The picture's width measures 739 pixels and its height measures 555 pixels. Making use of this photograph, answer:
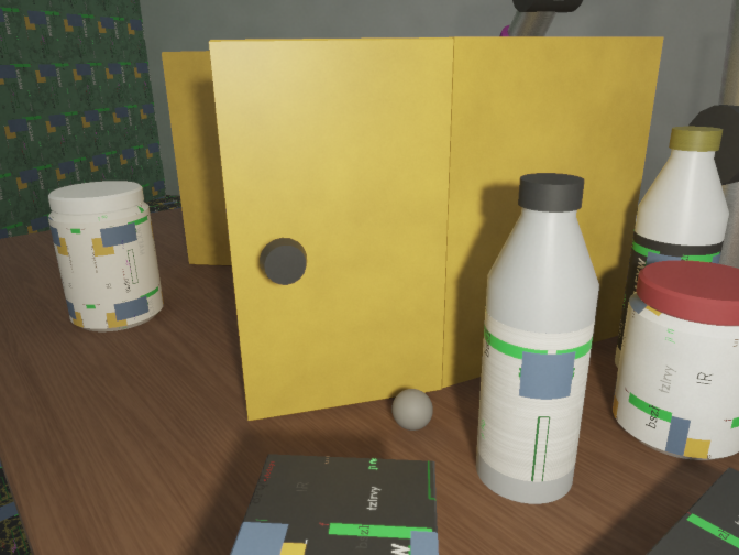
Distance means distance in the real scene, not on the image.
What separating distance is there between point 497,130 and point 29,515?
0.357 m

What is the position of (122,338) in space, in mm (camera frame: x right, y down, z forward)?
(-220, 54, 511)

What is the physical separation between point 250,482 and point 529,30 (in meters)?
0.632

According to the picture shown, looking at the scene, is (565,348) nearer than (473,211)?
Yes

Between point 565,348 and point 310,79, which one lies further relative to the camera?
point 310,79

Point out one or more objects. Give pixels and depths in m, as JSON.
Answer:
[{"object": "bottle", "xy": [537, 345], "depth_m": 0.283}, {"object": "ball", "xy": [412, 409], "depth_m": 0.365}, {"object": "jar", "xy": [694, 357], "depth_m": 0.322}]

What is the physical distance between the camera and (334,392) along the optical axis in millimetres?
397

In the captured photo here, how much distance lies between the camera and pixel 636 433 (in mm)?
359

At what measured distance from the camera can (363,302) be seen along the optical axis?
37.9cm

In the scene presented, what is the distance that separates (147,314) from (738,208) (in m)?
0.510

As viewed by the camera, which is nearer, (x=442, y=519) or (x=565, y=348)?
(x=565, y=348)

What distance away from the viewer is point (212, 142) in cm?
63.2

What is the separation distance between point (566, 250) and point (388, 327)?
14.9 cm

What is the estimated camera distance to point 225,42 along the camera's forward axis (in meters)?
0.306

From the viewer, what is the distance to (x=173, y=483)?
334 millimetres

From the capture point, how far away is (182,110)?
625 mm

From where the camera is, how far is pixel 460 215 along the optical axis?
38.6cm

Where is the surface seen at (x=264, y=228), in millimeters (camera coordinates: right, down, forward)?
(-63, -29, 345)
